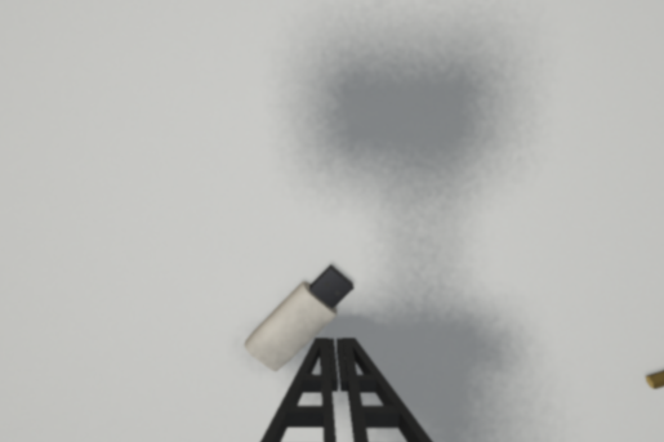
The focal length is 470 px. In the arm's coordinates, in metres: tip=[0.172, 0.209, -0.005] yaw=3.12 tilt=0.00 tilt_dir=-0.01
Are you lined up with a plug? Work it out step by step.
Plug: pixel (298, 318)
Spot straight below the gripper: (332, 318)
Offset right in the image ≈ -0.013 m
Offset up in the image ≈ 0.001 m
Image right, in the arm's axes = (cos(yaw), sin(yaw)) = (cos(3.12), sin(3.12)) = (-1.000, 0.022)
Image up, in the arm's axes = (-sin(yaw), cos(yaw)) = (-0.022, -1.000)
Move = offset right × image right + offset up × image up = -0.013 × (-1.000, 0.022) + 0.001 × (-0.022, -1.000) = (0.013, -0.001) m
Goal = tip + move = (0.172, 0.209) + (0.013, -0.001) = (0.185, 0.208) m
Length of the move = √(0.013² + (-0.001)²) = 0.013 m
Lined up (within 0.02 m)? 0.013 < 0.02, so yes
